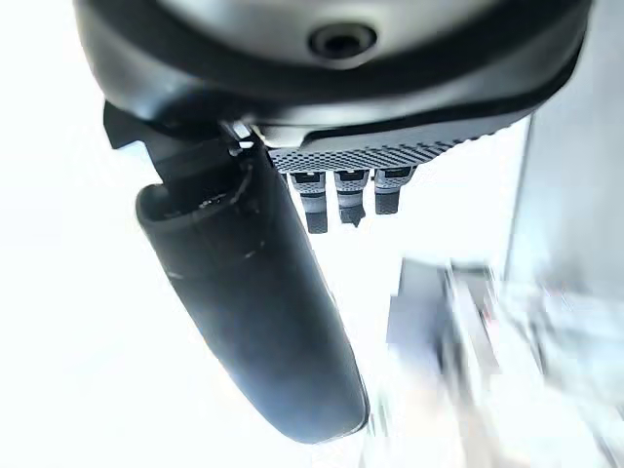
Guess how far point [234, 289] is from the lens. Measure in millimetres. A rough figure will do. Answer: 69 millimeters
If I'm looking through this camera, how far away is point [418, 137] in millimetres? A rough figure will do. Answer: 65 millimeters
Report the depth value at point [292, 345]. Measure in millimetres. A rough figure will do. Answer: 79 millimeters
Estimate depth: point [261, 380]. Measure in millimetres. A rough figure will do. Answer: 83 millimeters
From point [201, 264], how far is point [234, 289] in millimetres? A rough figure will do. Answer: 10 millimeters
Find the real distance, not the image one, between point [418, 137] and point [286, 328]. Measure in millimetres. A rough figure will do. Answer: 56 millimeters
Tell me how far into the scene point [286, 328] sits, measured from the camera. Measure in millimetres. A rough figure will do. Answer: 76 millimeters
